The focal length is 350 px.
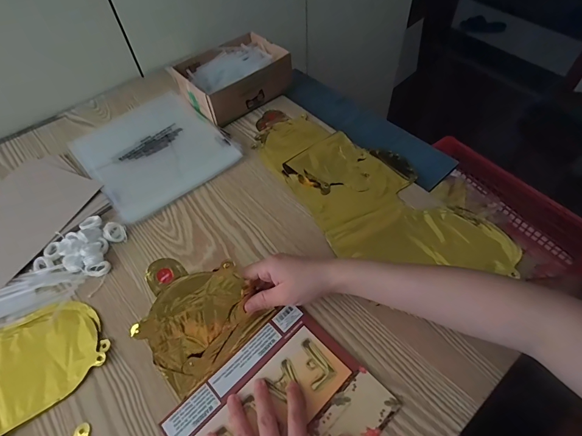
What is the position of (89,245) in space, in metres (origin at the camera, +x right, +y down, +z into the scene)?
(-0.272, 0.037, 0.474)

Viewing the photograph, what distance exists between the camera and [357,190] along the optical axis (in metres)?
0.535

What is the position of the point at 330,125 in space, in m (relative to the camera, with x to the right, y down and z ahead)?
(0.070, -0.165, 0.624)

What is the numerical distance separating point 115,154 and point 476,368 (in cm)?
60.1

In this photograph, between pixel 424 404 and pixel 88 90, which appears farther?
pixel 88 90

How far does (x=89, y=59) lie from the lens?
68.4cm

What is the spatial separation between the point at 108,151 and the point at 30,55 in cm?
24.1

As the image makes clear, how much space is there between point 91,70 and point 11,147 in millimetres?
206

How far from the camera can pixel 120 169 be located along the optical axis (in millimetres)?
570

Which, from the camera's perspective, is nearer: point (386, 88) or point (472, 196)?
point (472, 196)

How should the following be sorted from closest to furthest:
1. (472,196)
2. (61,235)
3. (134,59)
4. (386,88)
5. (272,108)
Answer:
(61,235)
(272,108)
(134,59)
(472,196)
(386,88)

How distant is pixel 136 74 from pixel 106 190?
339 mm

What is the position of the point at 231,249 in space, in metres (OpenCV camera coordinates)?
(-0.083, 0.044, 0.484)

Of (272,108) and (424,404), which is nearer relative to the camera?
(424,404)

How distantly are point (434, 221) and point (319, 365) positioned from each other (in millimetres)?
251

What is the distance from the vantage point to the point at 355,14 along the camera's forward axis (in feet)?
4.229

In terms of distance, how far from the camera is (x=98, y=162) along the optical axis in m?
0.576

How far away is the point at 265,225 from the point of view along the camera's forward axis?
508 mm

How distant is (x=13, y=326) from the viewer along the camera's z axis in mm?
435

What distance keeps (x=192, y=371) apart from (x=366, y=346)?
7.69 inches

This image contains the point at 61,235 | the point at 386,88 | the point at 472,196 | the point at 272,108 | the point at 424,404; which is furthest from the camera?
the point at 386,88

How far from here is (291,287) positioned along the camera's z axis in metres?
0.376

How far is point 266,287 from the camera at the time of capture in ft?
1.331
